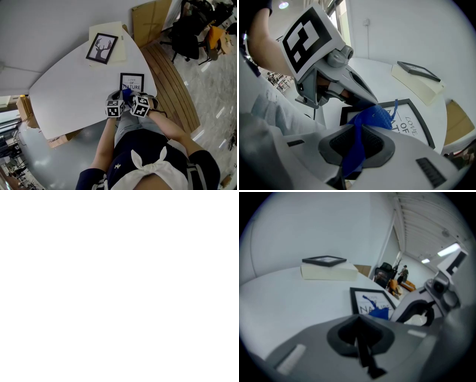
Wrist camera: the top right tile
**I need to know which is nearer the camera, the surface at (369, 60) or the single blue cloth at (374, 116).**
the single blue cloth at (374, 116)

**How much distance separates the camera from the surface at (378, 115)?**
9.7 centimeters

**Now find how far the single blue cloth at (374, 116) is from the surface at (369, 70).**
34.5 centimeters

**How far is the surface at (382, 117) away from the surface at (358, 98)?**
5.7 centimeters

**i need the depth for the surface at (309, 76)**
6.8 centimeters

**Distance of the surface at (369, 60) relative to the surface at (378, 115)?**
74.1 centimeters

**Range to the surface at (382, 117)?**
9.4 centimeters

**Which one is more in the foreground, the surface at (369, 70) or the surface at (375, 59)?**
the surface at (369, 70)

